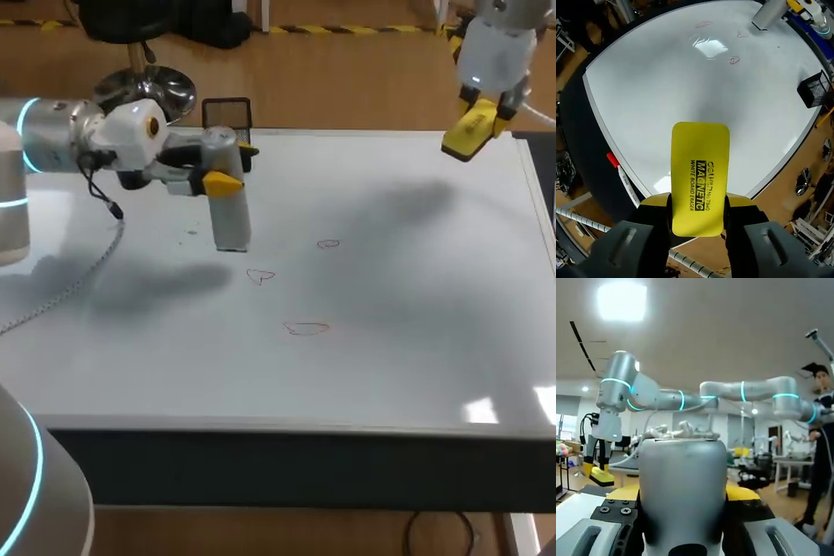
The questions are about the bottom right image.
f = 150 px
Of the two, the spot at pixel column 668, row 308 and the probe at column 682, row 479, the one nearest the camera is the probe at column 682, row 479.
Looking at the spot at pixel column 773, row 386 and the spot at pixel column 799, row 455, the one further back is the spot at pixel column 799, row 455.
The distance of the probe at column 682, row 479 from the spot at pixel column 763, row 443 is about 5.47 metres.
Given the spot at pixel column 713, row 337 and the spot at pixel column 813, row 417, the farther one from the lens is the spot at pixel column 713, row 337.
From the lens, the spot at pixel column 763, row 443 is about 4.87 metres away.
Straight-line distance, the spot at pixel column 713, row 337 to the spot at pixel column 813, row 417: 2.02 metres.
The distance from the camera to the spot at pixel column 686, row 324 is 1.89 metres.
